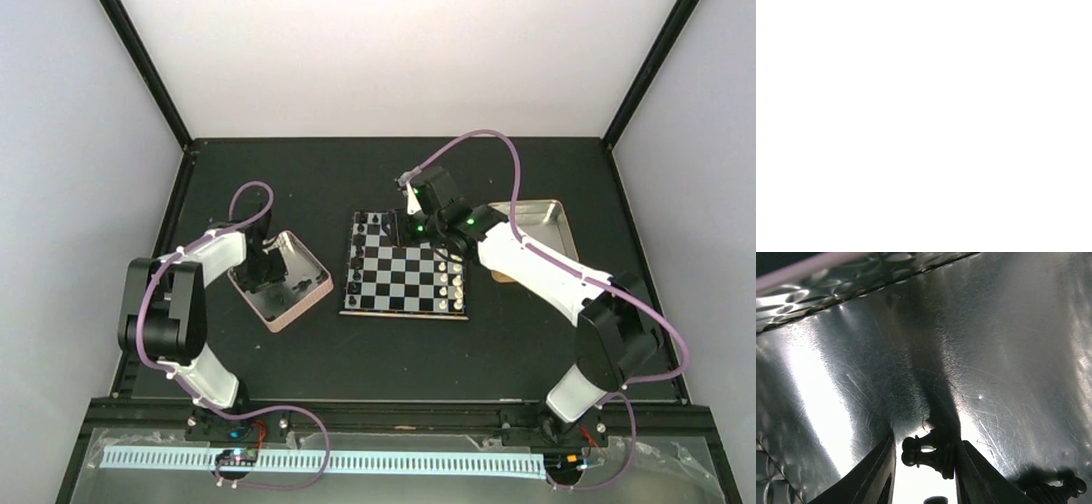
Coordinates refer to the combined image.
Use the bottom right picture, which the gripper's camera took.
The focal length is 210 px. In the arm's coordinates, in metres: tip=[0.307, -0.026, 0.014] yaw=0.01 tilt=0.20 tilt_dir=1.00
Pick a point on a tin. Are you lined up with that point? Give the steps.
Tin: pixel (1008, 357)
Where the gripper would land: (926, 450)
Gap right in the picture ≈ 0.035 m
Gap up in the picture ≈ 0.043 m
Picture right, in the arm's axes = (cos(yaw), sin(yaw)) = (cos(0.01), sin(0.01)) = (1.000, 0.010)
Picture up, in the arm's axes = (-sin(yaw), cos(yaw)) = (-0.010, 1.000)
Move = gap right × picture right + gap up × picture up = 0.035 × (1.000, 0.010) + 0.043 × (-0.010, 1.000) = (0.035, 0.043) m
Goal = tip + move = (0.307, -0.026) + (0.035, 0.043) = (0.342, 0.017) m
Length of the move = √(0.035² + 0.043²) = 0.055 m
Lined up (within 0.02 m)? 0.055 ≥ 0.02, so no
